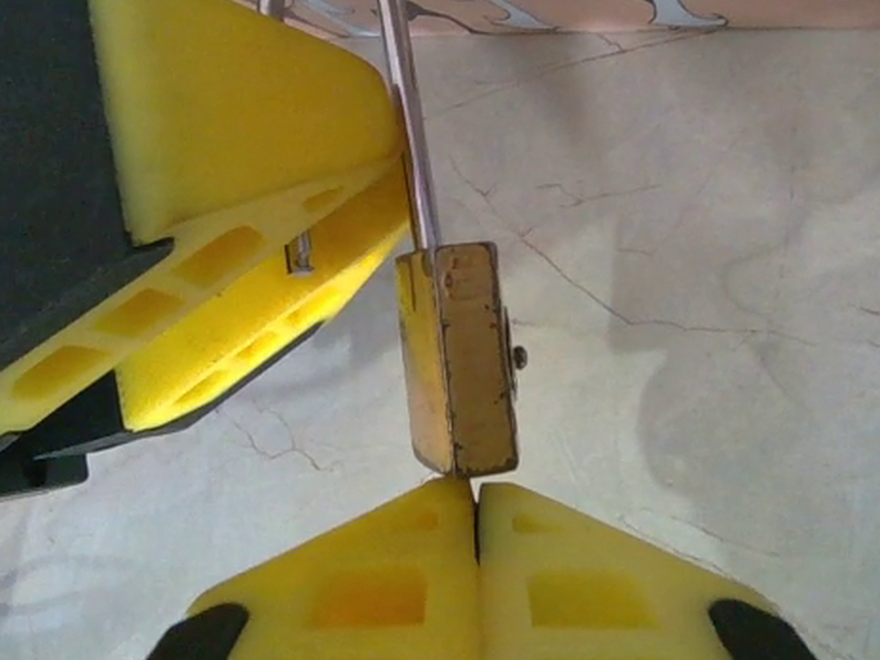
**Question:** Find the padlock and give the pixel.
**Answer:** x=459, y=353

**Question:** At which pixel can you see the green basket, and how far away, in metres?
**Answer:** Green basket not visible

